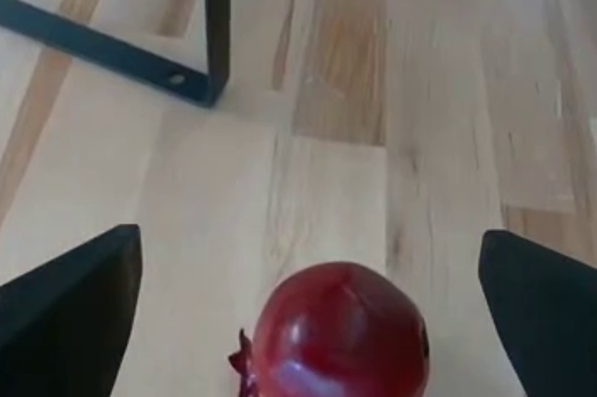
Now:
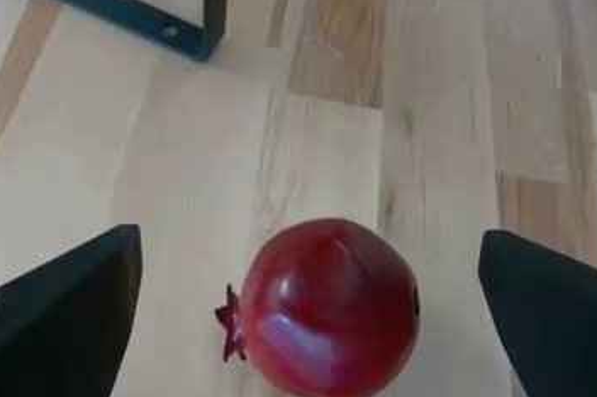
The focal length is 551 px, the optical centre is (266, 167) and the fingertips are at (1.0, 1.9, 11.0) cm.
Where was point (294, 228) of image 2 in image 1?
[303, 272]
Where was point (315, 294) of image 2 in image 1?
[325, 338]
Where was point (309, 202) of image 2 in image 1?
[317, 244]
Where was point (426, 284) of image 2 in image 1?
[434, 324]
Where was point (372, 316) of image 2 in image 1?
[381, 359]
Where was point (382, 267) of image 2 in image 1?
[389, 309]
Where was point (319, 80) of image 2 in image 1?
[323, 121]
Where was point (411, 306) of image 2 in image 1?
[420, 347]
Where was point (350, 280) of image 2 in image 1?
[358, 323]
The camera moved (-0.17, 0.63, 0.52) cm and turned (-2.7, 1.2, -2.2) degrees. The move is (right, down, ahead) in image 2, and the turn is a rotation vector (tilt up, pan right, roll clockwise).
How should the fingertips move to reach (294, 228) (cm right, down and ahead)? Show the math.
Same point in image 1: (303, 272)
Lens distortion: small, but the shift is too small to rely on once the turn is undone
Estimated depth ≈ 14.7 cm
Right of the camera = (x - centre x) × depth / focal length = (294 - 266) × 14.7 / 551 = 0.7 cm
Down from the camera = (y - centre y) × depth / focal length = (228 - 167) × 14.7 / 551 = 1.6 cm
Offset = (right, down, depth) - fingertips = (0.7, 1.6, 14.7) - (1.0, 1.9, 11.0) = (-0.3, -0.3, 3.7) cm
Between the fingers? no
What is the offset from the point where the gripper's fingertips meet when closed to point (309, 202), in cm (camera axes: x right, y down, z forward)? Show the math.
Same point in image 1: (317, 244)
Lens distortion: small
Without the rotation = (317, 244) rotated by (2.7, -1.2, 2.2) degrees = (303, 219)
Parallax in y = 219 - 202 = 17 px
Pixels from centre = 219 - 167 = 52 px
Depth = (focal length × move down - pixels from centre × move ahead) / parallax = (551 × 0.63 - 52 × 0.52) / 17 = (347.13 - 27.04) / 17 = 320.09 / 17 = 18.8 cm
Right of the camera = (x - centre x) × depth / focal length = (309 - 266) × 18.8 / 551 = 1.5 cm
Down from the camera = (y - centre y) × depth / focal length = (202 - 167) × 18.8 / 551 = 1.2 cm
Offset = (right, down, depth) - fingertips = (1.5, 1.2, 18.8) - (1.0, 1.9, 11.0) = (0.5, -0.7, 7.8) cm
Between the fingers? no
